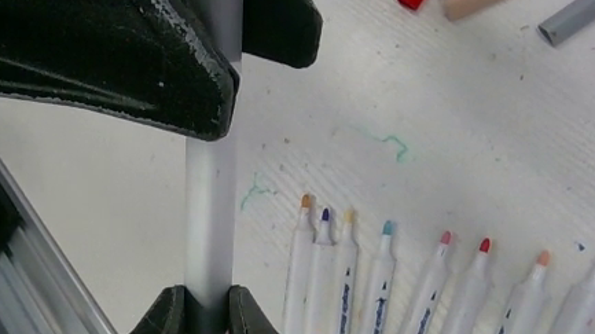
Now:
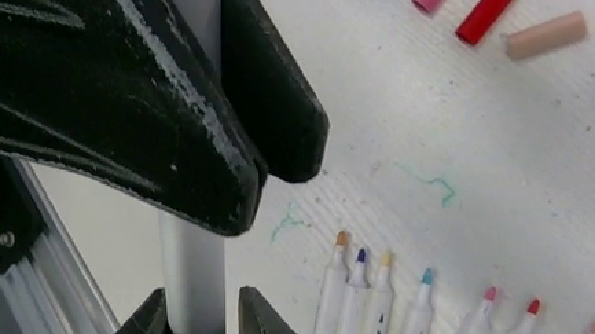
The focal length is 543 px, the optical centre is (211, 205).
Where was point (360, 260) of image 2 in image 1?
[325, 219]
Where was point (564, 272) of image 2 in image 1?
[509, 211]
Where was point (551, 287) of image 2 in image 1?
[499, 226]
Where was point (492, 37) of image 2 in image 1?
[431, 1]
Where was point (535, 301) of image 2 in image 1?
[485, 240]
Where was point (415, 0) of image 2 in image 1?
out of view
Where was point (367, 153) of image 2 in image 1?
[324, 118]
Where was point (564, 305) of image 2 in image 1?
[511, 242]
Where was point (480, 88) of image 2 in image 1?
[423, 49]
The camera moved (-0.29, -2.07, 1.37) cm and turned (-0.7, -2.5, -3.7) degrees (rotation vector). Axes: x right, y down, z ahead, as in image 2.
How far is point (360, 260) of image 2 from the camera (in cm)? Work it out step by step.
Match in image 1: (325, 219)
Lens distortion: small
Without the rotation = (325, 219) rotated by (0.7, 2.5, 3.7) degrees = (349, 221)
Shift in y = 221 - 260 = -39 px
Pixels from centre = 221 - 205 = 16 px
Depth = (focal length × move down - pixels from centre × move ahead) / shift = (543 × (-2.07) - 16 × 1.37) / (-39) = (-1124.01 - 21.92) / (-39) = -1145.93 / (-39) = 29.4 cm
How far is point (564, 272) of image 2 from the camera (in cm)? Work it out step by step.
Match in image 1: (509, 211)
Lens distortion: small
Without the rotation = (509, 211) rotated by (0.7, 2.5, 3.7) degrees = (540, 225)
Shift in y = 225 - 272 = -47 px
Pixels from centre = 225 - 205 = 20 px
Depth = (focal length × move down - pixels from centre × move ahead) / shift = (543 × (-2.07) - 20 × 1.37) / (-47) = (-1124.01 - 27.4) / (-47) = -1151.41 / (-47) = 24.5 cm
